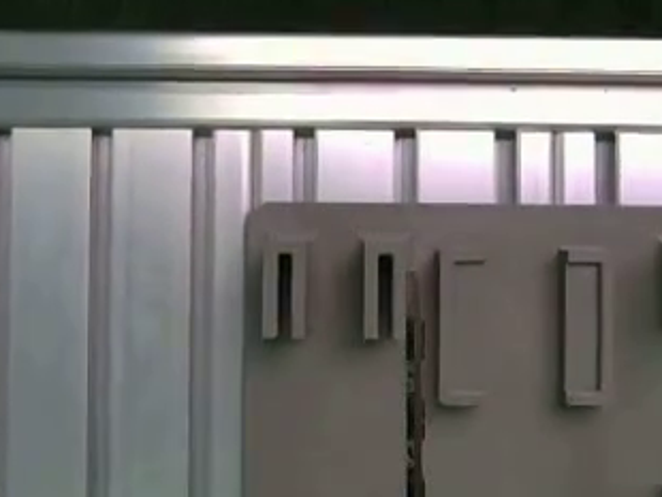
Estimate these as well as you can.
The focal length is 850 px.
[request] How far off is the spot at pixel (581, 244) from whoever took this picture?
[reply] ~0.324 m
[request] For this image, determine the depth of the grey fixture plate at pixel (622, 446).
[reply] ~0.323 m
[request] From this vantage point, how far off is the spot at pixel (257, 67)?
[reply] ~0.331 m
[request] Could you check if the spot at pixel (522, 120) is closer to the camera than 0.15 m?
[reply] no
[request] What's the distance from my viewpoint to the spot at pixel (69, 143)?
[reply] ~0.333 m
[request] What's the spatial distance between the spot at pixel (374, 199) and the grey fixture plate at pixel (622, 446)?
[reply] ~0.135 m
